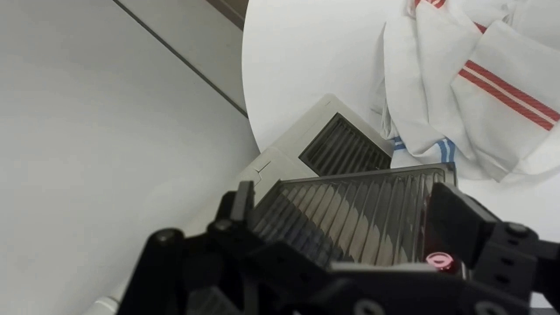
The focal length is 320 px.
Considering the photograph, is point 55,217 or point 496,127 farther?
point 55,217

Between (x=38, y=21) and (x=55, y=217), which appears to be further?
(x=38, y=21)

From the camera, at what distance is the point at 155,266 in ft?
0.309

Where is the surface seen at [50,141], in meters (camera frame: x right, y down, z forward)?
(-0.455, -0.032, 0.637)

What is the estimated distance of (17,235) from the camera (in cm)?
51.2

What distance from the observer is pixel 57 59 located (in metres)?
0.785

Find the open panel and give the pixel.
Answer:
(350,209)

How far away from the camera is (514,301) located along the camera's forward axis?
0.247 ft

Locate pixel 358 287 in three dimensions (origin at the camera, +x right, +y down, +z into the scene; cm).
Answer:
(2.0, 3.3, 8.2)

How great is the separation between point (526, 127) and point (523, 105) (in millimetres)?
31

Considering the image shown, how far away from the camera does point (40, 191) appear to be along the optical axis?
56.9cm

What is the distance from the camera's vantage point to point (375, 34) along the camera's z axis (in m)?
0.581

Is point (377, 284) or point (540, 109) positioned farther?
point (540, 109)

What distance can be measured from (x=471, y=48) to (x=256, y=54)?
413mm

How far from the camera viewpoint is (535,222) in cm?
59.2

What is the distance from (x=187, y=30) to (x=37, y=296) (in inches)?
37.57

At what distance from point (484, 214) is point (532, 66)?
42.3 cm

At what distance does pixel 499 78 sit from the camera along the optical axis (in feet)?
1.496
